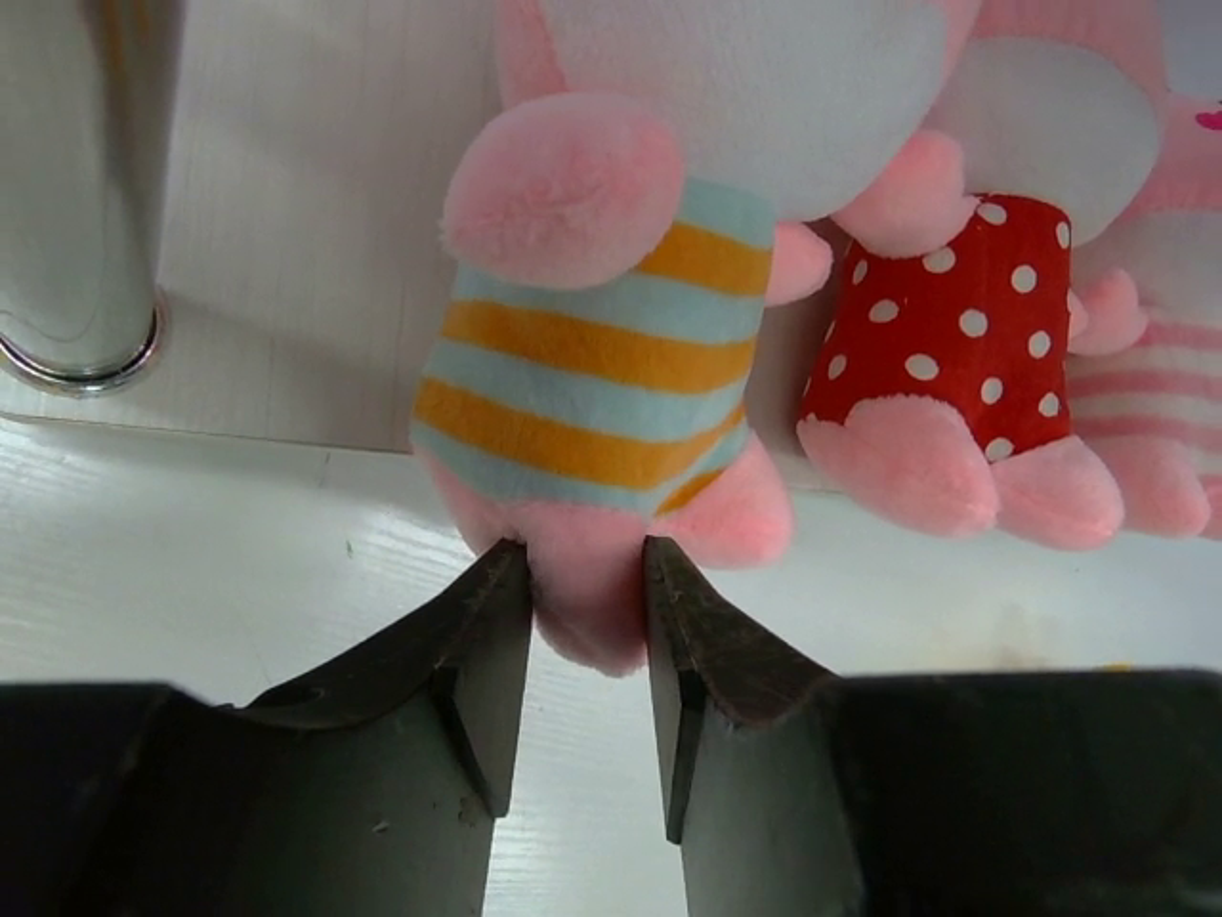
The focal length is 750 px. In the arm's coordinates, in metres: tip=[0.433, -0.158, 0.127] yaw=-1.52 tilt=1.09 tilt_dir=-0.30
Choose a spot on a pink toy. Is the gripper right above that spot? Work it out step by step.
Pink toy: pixel (936, 419)
Going straight down, the gripper lands at: (587, 550)
Offset right in the image: about 0.095 m
Offset up in the image: about 0.031 m
Image right, in the arm's axes = (cos(yaw), sin(yaw)) = (cos(-1.52), sin(-1.52)) = (0.051, -0.999)
Image up, in the arm's axes = (-sin(yaw), cos(yaw)) = (0.999, 0.051)
Move = offset right * image right + offset up * image up = 0.095 * (0.051, -0.999) + 0.031 * (0.999, 0.051) = (0.036, -0.093) m
New position = tip + move = (0.433, -0.158) + (0.036, -0.093) = (0.469, -0.251) m
Length of the move = sqrt(0.036^2 + (-0.093)^2) = 0.100 m
Lined up (within 0.02 m)? 0.100 >= 0.02, so no
